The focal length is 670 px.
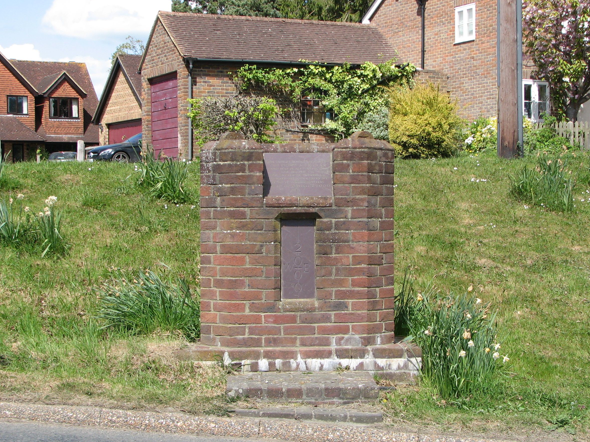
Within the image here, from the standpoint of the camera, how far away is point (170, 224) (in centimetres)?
1028

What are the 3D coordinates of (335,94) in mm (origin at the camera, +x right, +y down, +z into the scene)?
(1189, -3655, 19463)

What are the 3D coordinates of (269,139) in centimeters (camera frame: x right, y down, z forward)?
(-69, -224, 1839)

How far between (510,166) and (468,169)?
2.86 ft

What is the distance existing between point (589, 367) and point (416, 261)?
3.10 metres

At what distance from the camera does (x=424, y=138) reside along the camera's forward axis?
1705cm

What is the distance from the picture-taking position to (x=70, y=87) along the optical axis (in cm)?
4377

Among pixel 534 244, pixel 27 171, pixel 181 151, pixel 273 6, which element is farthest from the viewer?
pixel 273 6

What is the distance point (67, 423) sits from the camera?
5.15 metres

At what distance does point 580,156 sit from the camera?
1515cm

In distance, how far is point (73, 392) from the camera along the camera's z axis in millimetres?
5580

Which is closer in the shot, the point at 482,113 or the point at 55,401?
the point at 55,401

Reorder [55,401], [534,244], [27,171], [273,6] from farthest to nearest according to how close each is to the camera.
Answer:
[273,6], [27,171], [534,244], [55,401]

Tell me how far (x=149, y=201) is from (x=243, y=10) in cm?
3927

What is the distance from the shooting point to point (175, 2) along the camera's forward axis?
1988 inches

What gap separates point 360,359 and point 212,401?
1359mm

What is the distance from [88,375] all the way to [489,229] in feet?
23.2

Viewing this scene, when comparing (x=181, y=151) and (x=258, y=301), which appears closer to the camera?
(x=258, y=301)

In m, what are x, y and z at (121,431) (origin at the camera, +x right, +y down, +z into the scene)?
(-1.30, 1.58, 5.02)

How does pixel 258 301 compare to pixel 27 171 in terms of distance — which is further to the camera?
pixel 27 171

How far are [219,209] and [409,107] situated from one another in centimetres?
1247

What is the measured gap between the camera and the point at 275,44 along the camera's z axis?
20.0 meters

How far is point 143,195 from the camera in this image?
1129 centimetres
